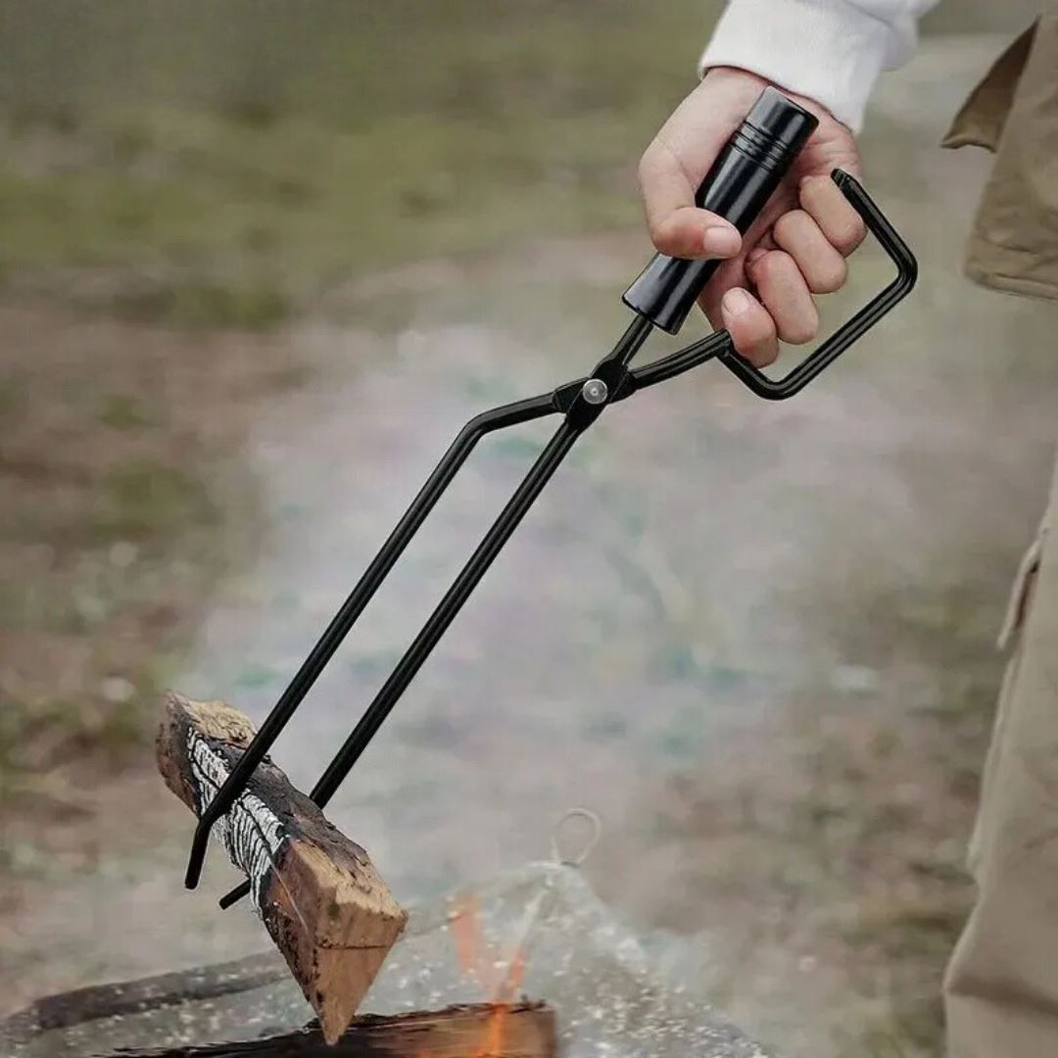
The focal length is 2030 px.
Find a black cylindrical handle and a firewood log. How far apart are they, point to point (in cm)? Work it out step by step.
Black cylindrical handle: at (728, 202), depth: about 89.0 cm
Firewood log: at (287, 862), depth: about 87.4 cm
Difference across the image: about 34.5 cm
Depth difference = 89.0 - 87.4 = 1.6 cm
Straight-line distance = sqrt(difference across the image^2 + depth difference^2) = sqrt(34.5^2 + 1.6^2) = 34.5 cm
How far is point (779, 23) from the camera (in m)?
0.956
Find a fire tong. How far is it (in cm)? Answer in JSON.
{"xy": [579, 411], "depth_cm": 87.8}
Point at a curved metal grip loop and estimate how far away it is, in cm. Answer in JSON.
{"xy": [853, 324], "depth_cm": 89.6}
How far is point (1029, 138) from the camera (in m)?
1.001
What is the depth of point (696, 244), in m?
0.866
